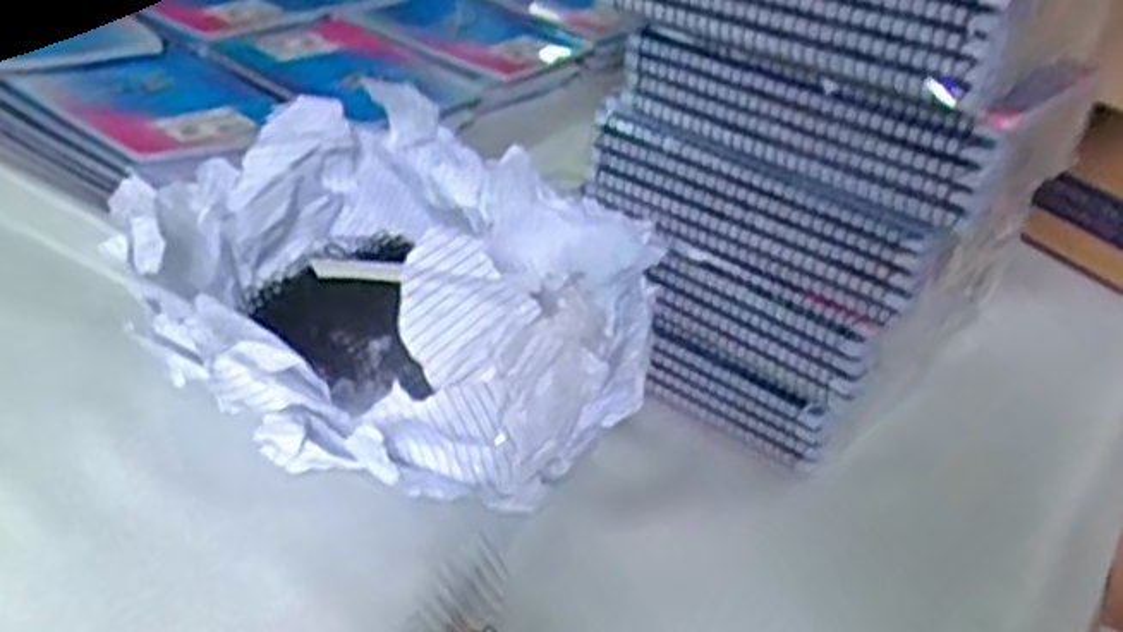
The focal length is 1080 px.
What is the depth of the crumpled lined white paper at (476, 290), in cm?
59.0
